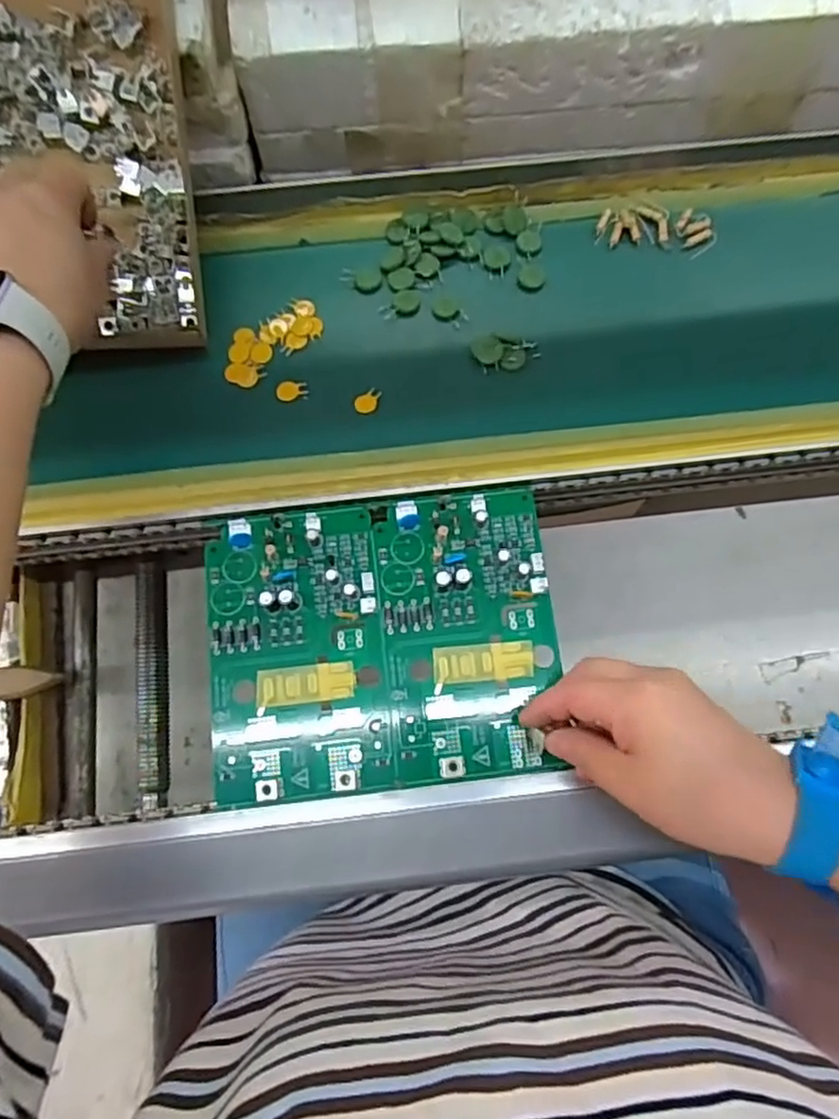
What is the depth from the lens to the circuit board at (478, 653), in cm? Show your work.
Opposite edges: (457, 492), (484, 778)
Physical size parallel to the image plane ≈ 16.0 cm
Size in pixels = √((484 − 457)² + (778 − 492)²) = 287 px
Focal length ≈ 670 px
Distance = focal length × physical size ÷ size in pixels = 670 × 16.0 ÷ 287 = 37.4 cm
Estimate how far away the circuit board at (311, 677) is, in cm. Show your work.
Opposite edges: (281, 514), (306, 799)
Physical size parallel to the image plane ≈ 15.8 cm
Size in pixels = √((306 − 281)² + (799 − 514)²) = 286 px
Distance = focal length × physical size ÷ size in pixels = 670 × 15.8 ÷ 286 = 37.0 cm
